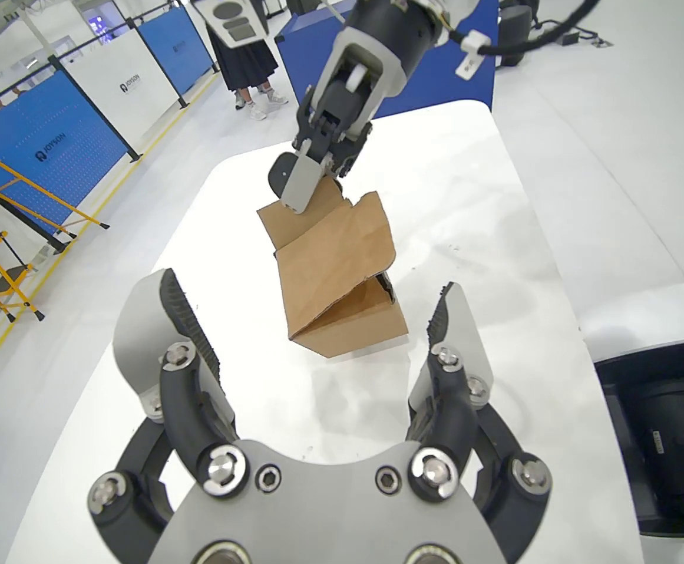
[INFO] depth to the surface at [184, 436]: 6 centimeters
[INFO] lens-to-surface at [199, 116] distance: 326 centimeters
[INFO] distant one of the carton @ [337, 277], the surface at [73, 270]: The surface at [73, 270]
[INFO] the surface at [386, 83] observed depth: 18 centimeters
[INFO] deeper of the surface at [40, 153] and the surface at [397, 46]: The surface at [40, 153]
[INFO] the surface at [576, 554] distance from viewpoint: 17 centimeters
